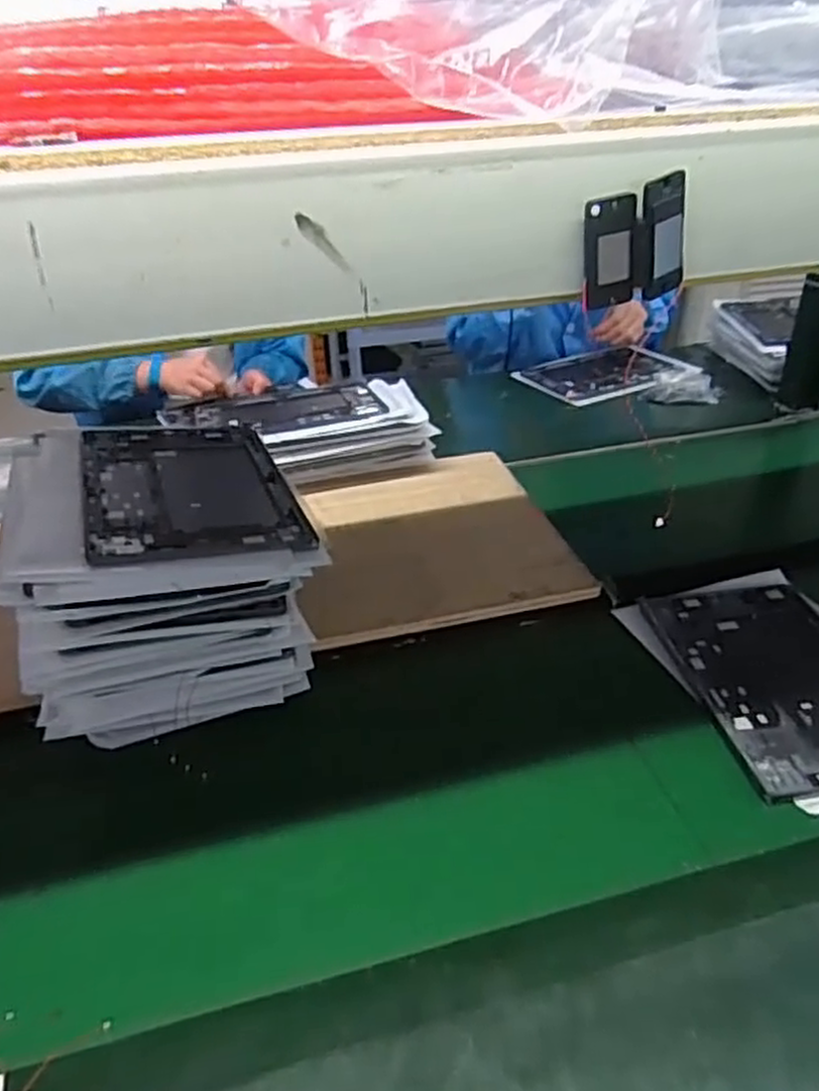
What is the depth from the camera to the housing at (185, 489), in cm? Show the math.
Edge pixels: (83, 550), (318, 535)
Actual span across the view ≈ 21.2 cm
Span in pixels = √((318 − 83)² + (550 − 535)²) = 235 px
Focal length ≈ 740 px
Distance = focal length × actual span / span in pixels = 740 × 21.2 / 235 = 66.8 cm
